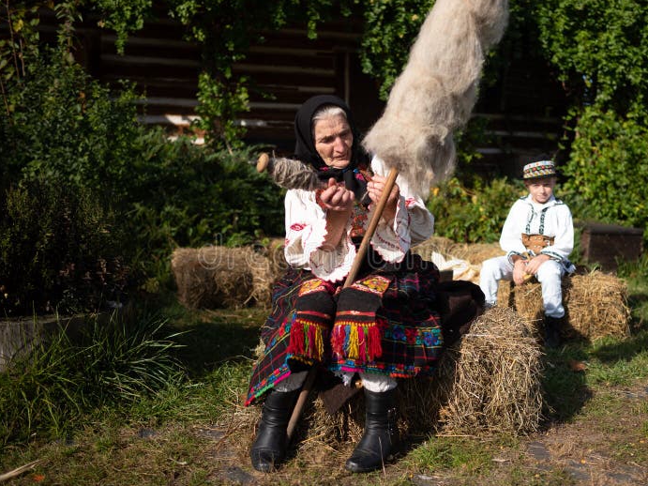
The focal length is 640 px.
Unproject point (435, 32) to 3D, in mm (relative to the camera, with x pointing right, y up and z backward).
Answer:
(489, 922, -2778)

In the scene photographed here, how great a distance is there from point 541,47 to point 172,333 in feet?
22.3

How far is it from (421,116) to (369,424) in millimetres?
1433

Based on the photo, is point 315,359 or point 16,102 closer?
point 315,359

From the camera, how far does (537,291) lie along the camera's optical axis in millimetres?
4995

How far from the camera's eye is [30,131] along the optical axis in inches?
214

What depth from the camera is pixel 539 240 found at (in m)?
5.13

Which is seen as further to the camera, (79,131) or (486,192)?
(486,192)

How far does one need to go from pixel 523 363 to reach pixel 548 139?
7.99 meters

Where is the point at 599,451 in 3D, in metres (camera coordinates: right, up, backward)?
(1.32, -1.00, -3.01)

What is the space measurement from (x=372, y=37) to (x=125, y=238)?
4.57 meters

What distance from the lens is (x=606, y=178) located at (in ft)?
26.2

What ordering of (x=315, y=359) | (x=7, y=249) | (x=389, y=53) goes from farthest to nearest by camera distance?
(x=389, y=53) > (x=7, y=249) > (x=315, y=359)

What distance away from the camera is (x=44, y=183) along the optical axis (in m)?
3.97

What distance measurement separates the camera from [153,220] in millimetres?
6517

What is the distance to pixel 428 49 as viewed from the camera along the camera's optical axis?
2783 mm

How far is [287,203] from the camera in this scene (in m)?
3.27

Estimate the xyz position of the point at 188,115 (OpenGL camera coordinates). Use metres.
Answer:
(-1.92, 1.80, -9.06)

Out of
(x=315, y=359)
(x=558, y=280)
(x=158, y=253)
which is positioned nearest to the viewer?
(x=315, y=359)

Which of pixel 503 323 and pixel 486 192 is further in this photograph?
pixel 486 192

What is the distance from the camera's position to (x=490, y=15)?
9.11 ft

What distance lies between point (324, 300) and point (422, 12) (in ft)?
18.7

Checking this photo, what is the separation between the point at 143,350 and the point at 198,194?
10.9 feet
